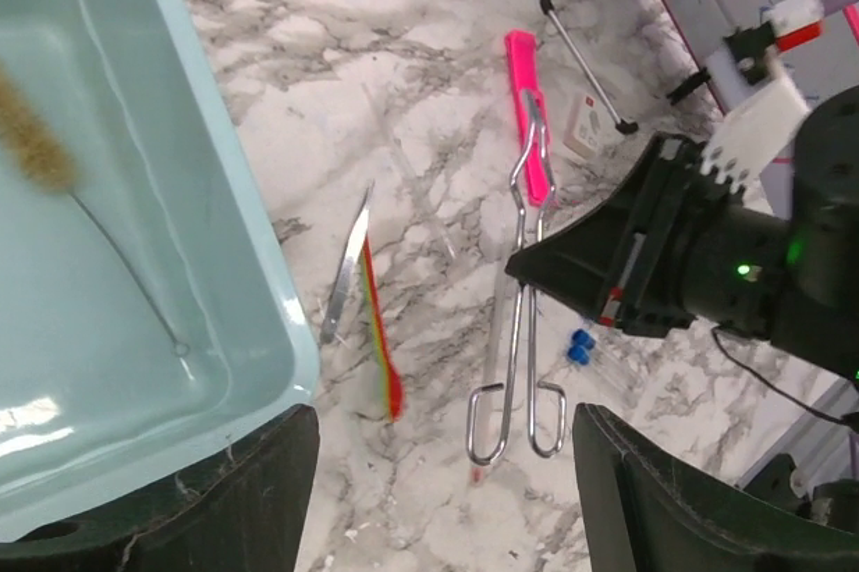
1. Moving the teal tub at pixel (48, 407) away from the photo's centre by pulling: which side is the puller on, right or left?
left
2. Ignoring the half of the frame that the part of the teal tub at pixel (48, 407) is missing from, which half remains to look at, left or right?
left
